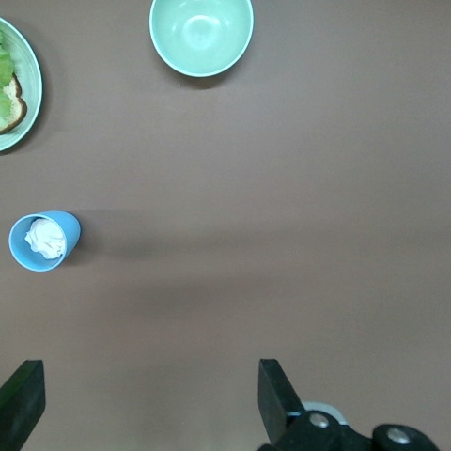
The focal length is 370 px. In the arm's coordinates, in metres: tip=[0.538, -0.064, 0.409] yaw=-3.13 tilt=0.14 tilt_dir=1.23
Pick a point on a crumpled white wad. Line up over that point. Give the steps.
Crumpled white wad: at (44, 241)
Spot straight below the gripper: (182, 210)
Gap right in the picture ≈ -0.200 m
Gap up in the picture ≈ -0.036 m
Picture right, in the arm's axes = (cos(yaw), sin(yaw)) = (cos(-3.13), sin(-3.13)) = (-1.000, -0.012)
Picture up, in the arm's axes = (-sin(yaw), cos(yaw)) = (0.012, -1.000)
Move = gap right · picture right + gap up · picture up = -0.200 · (-1.000, -0.012) + (-0.036) · (0.012, -1.000) = (0.200, 0.038) m
Goal = tip + move = (0.538, -0.064) + (0.200, 0.038) = (0.738, -0.026) m
Distance to move = √(0.200² + 0.038²) = 0.204 m
Lined up before moving (within 0.02 m)? 0.204 ≥ 0.02, so no
